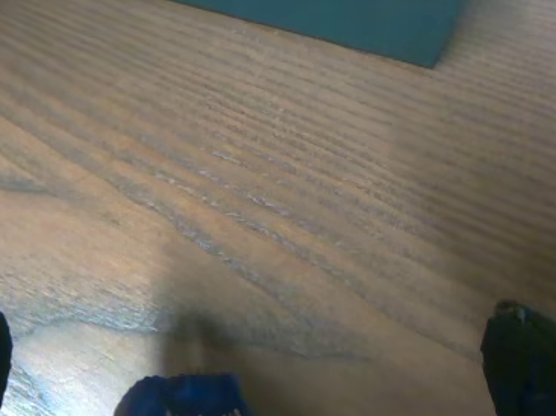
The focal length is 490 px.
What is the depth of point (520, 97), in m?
0.178
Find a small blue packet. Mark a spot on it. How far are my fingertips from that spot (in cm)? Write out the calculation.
Where the fingertips would meet: pixel (241, 341), depth ≈ 9.5 cm
Small blue packet: pixel (184, 404), depth ≈ 11.8 cm
Forward = object depth − fingertip depth = 11.8 − 9.5 = 2.3 cm
Right of the fingertips ≈ -1.4 cm
Down from the fingertips ≈ 2.4 cm
Straight-line distance = √(forward² + right² + down²) = √(2.3² + (-1.4)² + 2.4²) = 3.6 cm
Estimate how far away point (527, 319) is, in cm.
8.4
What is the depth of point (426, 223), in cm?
15.7
